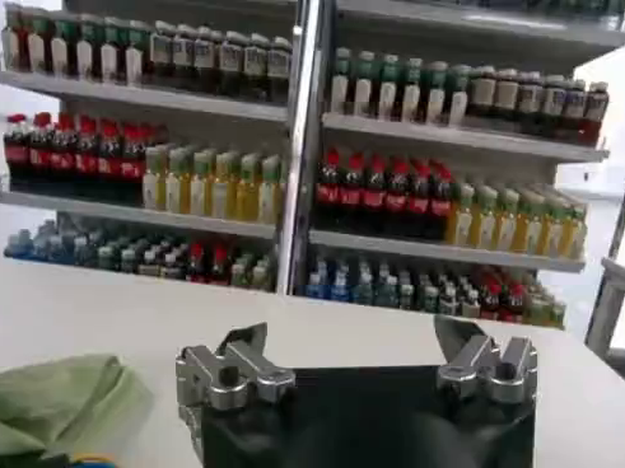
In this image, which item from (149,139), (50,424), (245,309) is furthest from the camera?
(149,139)

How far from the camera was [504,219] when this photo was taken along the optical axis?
1.30 metres

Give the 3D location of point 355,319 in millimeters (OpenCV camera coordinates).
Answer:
(61, 119, 581)

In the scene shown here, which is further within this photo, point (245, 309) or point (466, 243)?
point (466, 243)

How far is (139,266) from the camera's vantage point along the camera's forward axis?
4.614 feet

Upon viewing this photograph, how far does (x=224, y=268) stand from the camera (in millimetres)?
1397

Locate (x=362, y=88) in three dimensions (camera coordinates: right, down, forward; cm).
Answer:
(15.4, -44.4, 128.6)

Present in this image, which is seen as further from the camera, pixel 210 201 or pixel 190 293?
pixel 210 201

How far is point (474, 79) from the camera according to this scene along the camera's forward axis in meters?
1.27

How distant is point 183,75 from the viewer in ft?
4.40

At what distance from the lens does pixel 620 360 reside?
2031mm

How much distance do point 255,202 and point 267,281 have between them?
0.26 metres

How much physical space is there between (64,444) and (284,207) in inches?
37.33

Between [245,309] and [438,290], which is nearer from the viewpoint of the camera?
[245,309]

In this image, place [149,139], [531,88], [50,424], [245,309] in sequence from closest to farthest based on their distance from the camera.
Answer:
[50,424] → [245,309] → [531,88] → [149,139]

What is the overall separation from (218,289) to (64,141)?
1030mm

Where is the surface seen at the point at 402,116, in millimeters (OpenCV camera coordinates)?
(283, -365, 1299)

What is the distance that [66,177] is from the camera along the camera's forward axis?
1388 mm

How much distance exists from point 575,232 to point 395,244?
1.947 ft

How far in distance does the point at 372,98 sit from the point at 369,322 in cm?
93.1

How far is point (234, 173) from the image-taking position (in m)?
1.38

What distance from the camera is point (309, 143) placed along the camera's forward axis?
1.24 meters

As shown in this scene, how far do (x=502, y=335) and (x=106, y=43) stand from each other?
1361mm
